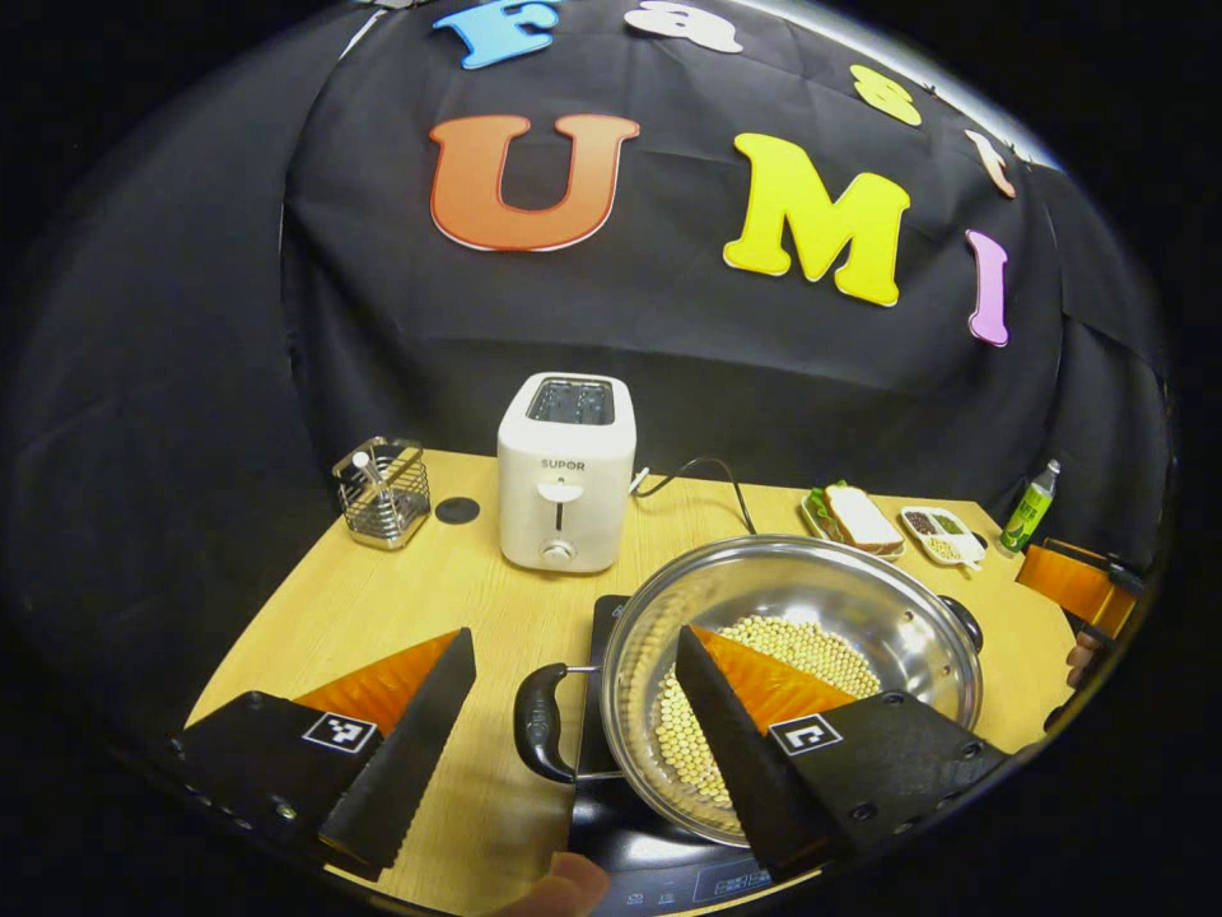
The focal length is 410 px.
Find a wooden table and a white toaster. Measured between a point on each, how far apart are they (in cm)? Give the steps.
Wooden table: at (377, 611), depth ≈ 30.2 cm
White toaster: at (567, 473), depth ≈ 32.5 cm
Offset in the image plane ≈ 21.9 cm
Depth offset = 32.5 − 30.2 = 2.3 cm
Distance = √(offset in the image plane² + depth offset²) = √(21.9² + 2.3²) = 22.0 cm
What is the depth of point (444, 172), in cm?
41.0
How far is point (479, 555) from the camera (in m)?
0.392
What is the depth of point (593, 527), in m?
0.355
